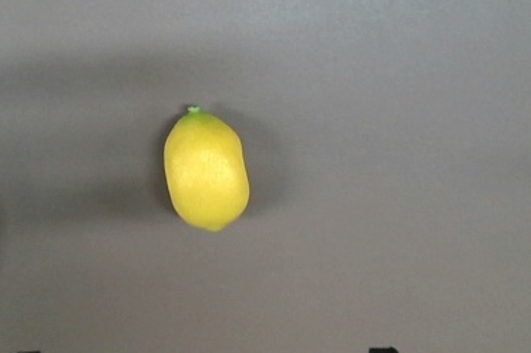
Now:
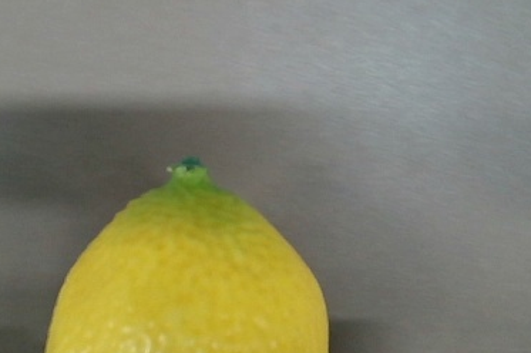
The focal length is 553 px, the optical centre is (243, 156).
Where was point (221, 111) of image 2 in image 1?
[162, 70]
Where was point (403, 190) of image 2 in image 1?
[236, 95]
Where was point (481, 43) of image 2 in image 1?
[261, 35]
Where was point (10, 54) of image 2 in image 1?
[77, 54]
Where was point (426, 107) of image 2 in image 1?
[241, 62]
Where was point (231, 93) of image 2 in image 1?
[165, 62]
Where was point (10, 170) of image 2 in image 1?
[82, 99]
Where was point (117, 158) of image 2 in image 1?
[123, 91]
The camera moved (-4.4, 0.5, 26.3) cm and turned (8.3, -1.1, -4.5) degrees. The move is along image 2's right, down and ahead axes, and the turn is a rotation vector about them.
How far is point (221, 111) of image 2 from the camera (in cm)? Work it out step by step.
Same point in image 1: (162, 70)
Lens distortion: small
Corrected for the turn = (162, 70) rotated by (-8.3, 1.1, 4.5) degrees = (178, 145)
Disparity in x = 178 − 221 = -43 px
Pixels from centre = 178 − 243 = -65 px
Depth = (focal length × move right − pixels from centre × move ahead) / disparity = (553 × (-4.4) − (-65) × 26.3) / (-43) = (-2433.2 − (-1709.5)) / (-43) = -723.7 / (-43) = 16.8 cm
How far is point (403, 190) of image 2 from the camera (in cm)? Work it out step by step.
Same point in image 1: (236, 95)
Lens distortion: small
Corrected for the turn = (236, 95) rotated by (-8.3, 1.1, 4.5) degrees = (248, 175)
Disparity in x = 248 − 403 = -155 px
Pixels from centre = 248 − 243 = 5 px
Depth = (focal length × move right − pixels from centre × move ahead) / disparity = (553 × (-4.4) − 5 × 26.3) / (-155) = (-2433.2 − 131.5) / (-155) = -2564.7 / (-155) = 16.5 cm
